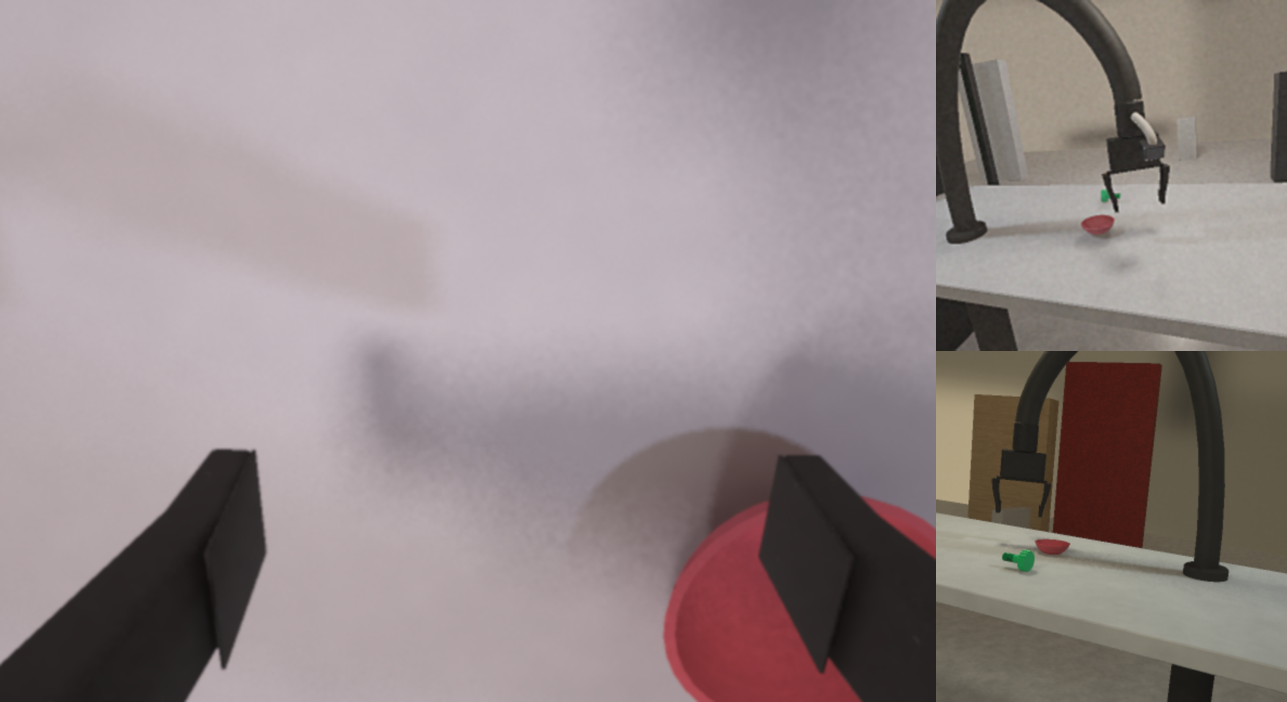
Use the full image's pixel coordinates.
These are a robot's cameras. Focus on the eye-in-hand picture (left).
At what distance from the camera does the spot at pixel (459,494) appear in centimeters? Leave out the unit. 22
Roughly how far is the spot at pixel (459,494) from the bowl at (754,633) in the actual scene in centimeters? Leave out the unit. 10
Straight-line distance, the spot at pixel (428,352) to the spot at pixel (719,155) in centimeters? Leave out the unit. 8
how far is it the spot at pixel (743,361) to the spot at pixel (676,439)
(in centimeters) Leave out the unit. 3
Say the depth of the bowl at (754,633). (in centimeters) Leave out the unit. 23
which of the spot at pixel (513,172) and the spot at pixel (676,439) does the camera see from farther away spot at pixel (676,439)
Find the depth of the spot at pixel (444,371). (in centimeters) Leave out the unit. 20
